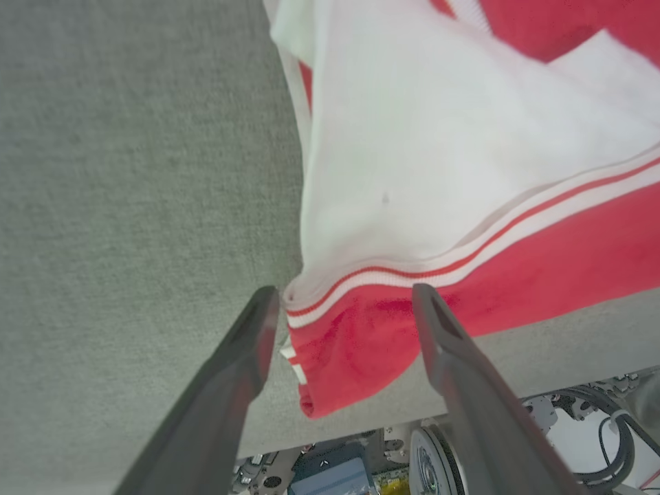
- point 497,245 to point 368,305 dist (cm): 5.8
- farther one between point 320,169 and point 368,305: point 368,305
- point 199,128 vs point 24,397 farther: point 24,397
